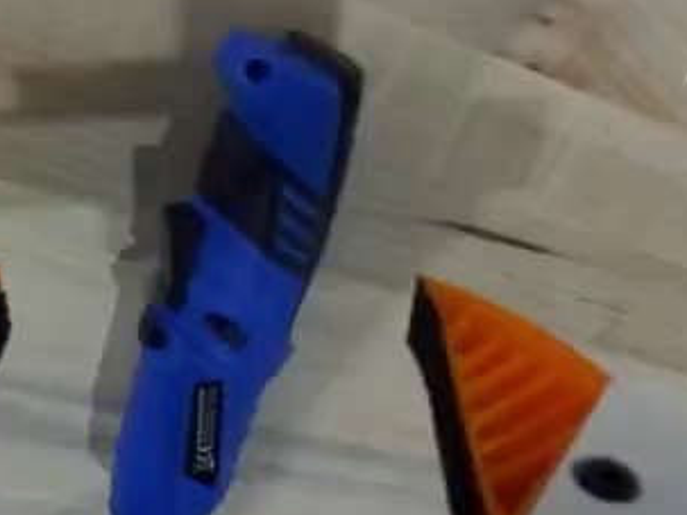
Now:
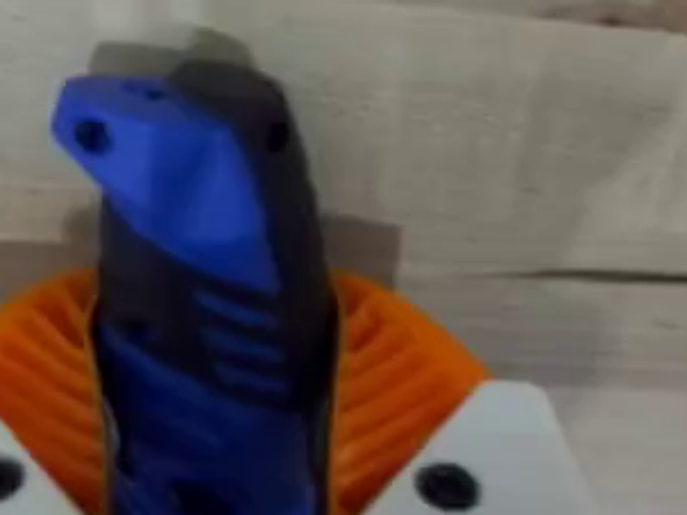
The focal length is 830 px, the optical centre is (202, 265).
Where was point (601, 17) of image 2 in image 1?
[529, 63]
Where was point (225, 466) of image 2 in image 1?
[245, 299]
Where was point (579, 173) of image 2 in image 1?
[486, 160]
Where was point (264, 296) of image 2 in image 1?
[308, 190]
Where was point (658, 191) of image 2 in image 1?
[529, 184]
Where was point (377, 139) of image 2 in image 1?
[371, 107]
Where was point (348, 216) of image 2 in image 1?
hidden
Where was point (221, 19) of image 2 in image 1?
[299, 0]
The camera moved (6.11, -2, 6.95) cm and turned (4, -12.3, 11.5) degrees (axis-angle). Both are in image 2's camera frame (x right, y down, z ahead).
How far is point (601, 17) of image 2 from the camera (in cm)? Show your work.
Same point in image 1: (529, 63)
Lens distortion: small
Corrected for the turn = (529, 63) rotated by (-4, 12.3, -11.5) degrees = (700, 19)
Parallax in x = 700 - 601 = 99 px
Pixels from centre = 700 - 202 = 498 px
Depth = (focal length · move right - pixels from centre · move ahead) / parallax = (830 · 6.11 - 498 · 6.95) / 99 = (5071.3 - 3461.1) / 99 = 1610.2 / 99 = 16.3 cm
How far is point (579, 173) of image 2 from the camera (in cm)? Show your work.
Same point in image 1: (486, 160)
Lens distortion: small
Corrected for the turn = (486, 160) rotated by (-4, 12.3, -11.5) degrees = (675, 132)
Parallax in x = 675 - 579 = 96 px
Pixels from centre = 675 - 202 = 473 px
Depth = (focal length · move right - pixels from centre · move ahead) / parallax = (830 · 6.11 - 473 · 6.95) / 96 = (5071.3 - 3287.35) / 96 = 1783.95 / 96 = 18.6 cm
